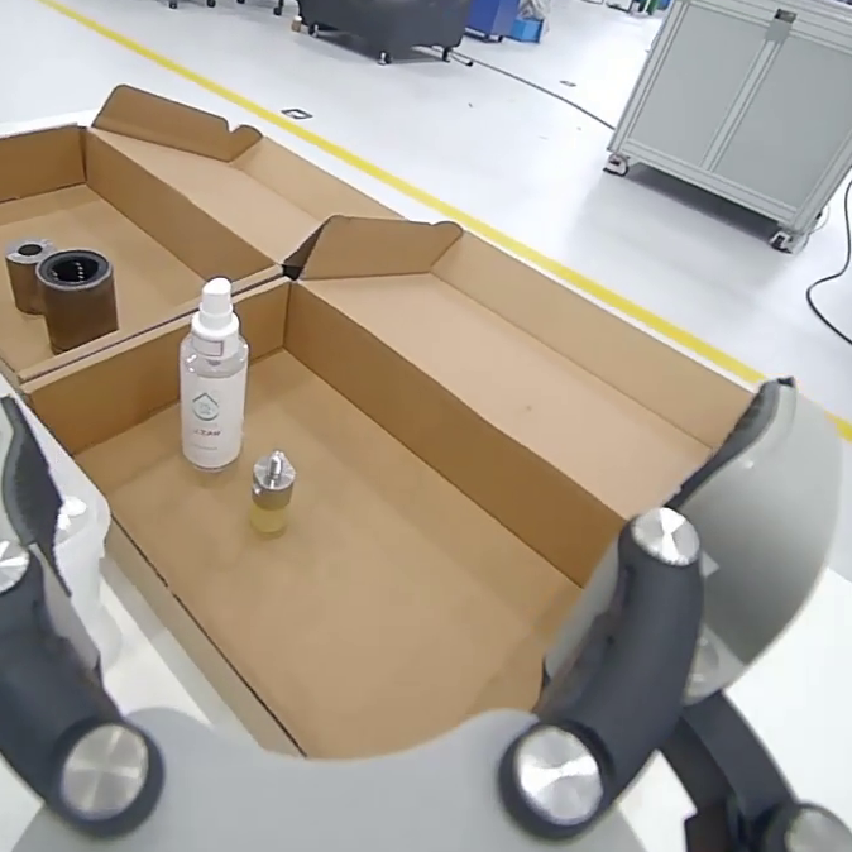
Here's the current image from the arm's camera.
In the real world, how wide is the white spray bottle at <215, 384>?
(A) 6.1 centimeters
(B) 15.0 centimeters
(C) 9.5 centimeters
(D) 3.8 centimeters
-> D
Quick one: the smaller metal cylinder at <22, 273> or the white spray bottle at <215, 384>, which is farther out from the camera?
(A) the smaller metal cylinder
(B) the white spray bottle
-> A
